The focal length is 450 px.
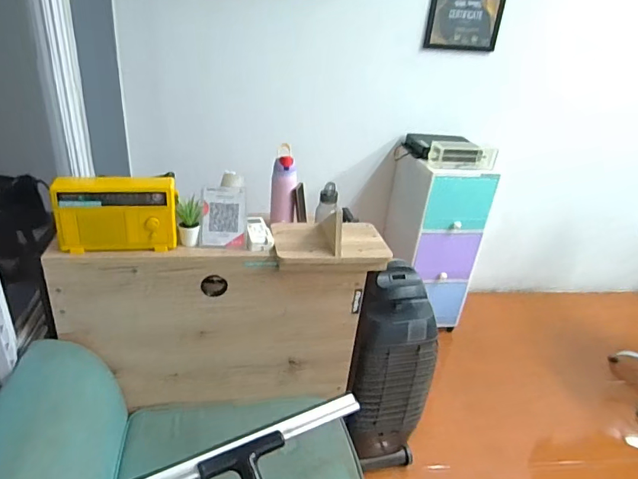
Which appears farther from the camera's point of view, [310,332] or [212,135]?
[212,135]

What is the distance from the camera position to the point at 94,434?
43.12 inches

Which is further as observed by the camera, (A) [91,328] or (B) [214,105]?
(B) [214,105]

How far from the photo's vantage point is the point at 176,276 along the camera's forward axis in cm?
114.3

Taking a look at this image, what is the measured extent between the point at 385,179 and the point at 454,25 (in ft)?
2.704

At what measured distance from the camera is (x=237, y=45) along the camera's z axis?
94.31 inches

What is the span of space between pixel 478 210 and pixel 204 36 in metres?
1.650

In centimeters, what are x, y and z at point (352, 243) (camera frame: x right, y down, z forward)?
(8.8, 1.1, 120.5)

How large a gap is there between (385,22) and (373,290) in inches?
60.00

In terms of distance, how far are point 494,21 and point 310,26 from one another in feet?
2.995

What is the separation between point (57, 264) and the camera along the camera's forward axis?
105.3 centimetres

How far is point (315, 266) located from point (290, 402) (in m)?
0.521

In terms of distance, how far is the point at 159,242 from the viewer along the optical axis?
110.1 cm

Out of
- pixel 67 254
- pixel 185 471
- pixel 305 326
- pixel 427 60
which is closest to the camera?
pixel 185 471

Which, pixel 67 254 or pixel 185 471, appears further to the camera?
pixel 67 254

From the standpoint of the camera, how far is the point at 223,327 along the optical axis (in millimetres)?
1254

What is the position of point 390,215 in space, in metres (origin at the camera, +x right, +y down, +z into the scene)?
(0.397, -0.134, 2.551)

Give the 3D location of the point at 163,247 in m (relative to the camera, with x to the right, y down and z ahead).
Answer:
(-0.397, 0.021, 1.108)

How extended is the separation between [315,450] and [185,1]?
6.882ft

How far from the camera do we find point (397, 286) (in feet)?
4.757

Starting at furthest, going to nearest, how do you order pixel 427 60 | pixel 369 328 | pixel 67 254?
pixel 427 60, pixel 369 328, pixel 67 254

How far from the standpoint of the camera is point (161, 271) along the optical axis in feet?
3.687

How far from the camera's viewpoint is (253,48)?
2414mm
